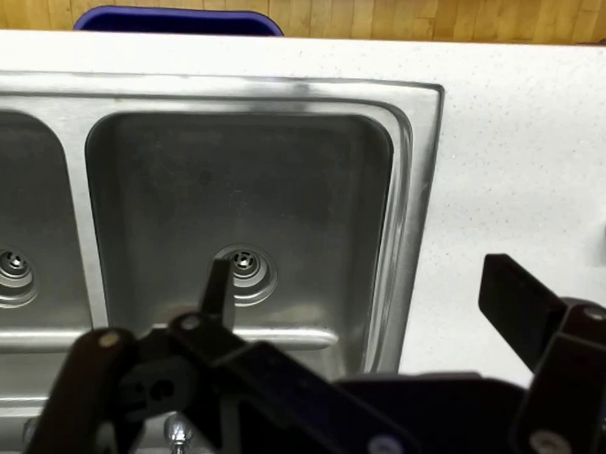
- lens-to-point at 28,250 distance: 67 cm
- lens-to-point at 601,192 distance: 60 cm
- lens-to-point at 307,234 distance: 71 cm
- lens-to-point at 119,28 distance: 80 cm
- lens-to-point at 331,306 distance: 77 cm
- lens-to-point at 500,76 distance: 53 cm
